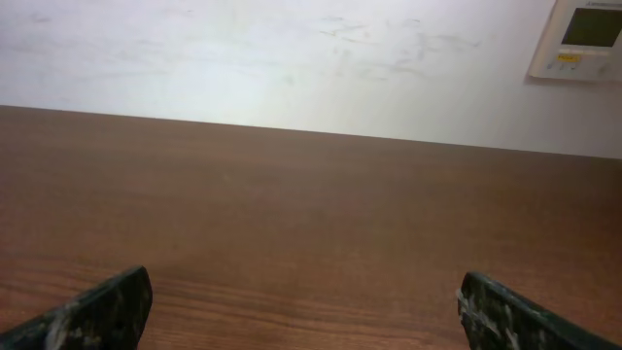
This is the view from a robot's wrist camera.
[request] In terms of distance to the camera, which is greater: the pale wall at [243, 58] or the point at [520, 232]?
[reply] pale wall at [243, 58]
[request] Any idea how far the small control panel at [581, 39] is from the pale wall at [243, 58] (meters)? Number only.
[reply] 0.555
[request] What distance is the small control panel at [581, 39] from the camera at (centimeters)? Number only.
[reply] 49.6
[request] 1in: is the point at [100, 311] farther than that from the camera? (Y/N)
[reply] Y.
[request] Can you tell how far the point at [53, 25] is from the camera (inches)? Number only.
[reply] 22.3
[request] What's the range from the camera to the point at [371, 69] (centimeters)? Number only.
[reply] 55.9
